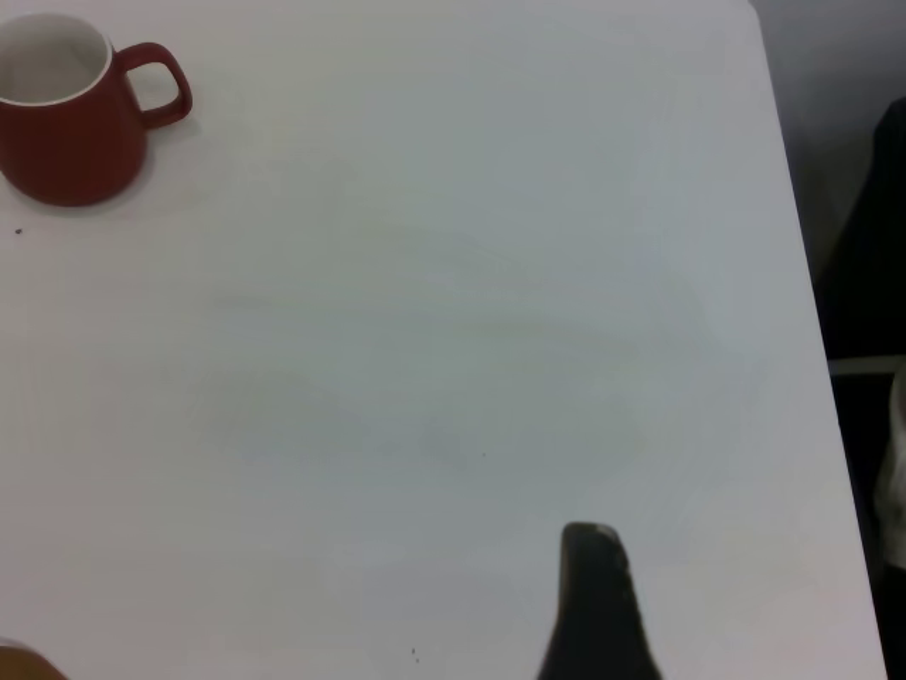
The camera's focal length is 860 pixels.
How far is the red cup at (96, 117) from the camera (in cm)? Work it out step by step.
Physical size ≈ 10.2 cm
Opposite edges: (96, 30), (96, 201)
Size in pixels = 201 - 30 = 171 px
Depth = focal length · physical size / size in pixels = 860 · 10.2 / 171 = 51.3 cm
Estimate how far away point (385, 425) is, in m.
0.498
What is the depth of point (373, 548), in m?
0.464
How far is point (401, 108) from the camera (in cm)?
61.8
